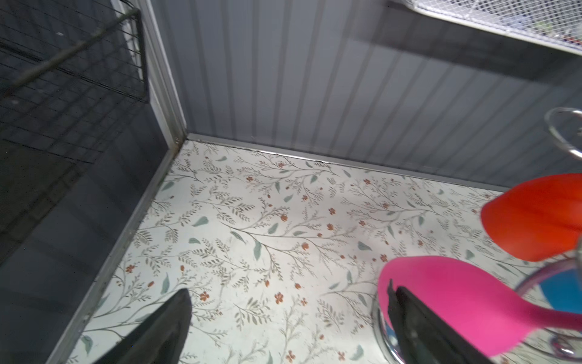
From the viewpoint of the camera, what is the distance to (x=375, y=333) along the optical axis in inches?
13.80

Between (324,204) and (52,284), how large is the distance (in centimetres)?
48.1

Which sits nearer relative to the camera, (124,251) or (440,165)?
(124,251)

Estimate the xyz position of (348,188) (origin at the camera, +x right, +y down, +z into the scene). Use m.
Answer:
(0.148, 0.016, 0.528)

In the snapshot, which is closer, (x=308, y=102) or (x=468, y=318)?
(x=468, y=318)

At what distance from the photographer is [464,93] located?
44.7 centimetres

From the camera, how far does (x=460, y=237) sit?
1.628 feet

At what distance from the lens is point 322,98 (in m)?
0.481

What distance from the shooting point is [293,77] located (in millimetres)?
448

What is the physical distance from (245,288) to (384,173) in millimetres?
458

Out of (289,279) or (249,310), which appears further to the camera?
(289,279)

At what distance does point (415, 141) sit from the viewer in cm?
55.4

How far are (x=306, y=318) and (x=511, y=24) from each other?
0.483m

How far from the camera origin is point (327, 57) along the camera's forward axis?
41.3cm

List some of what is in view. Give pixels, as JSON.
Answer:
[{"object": "pink glass", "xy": [456, 299]}]

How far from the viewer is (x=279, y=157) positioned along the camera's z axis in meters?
0.552

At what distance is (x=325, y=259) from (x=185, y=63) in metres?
0.492

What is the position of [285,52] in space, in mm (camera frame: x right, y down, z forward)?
(-10, -244, 412)
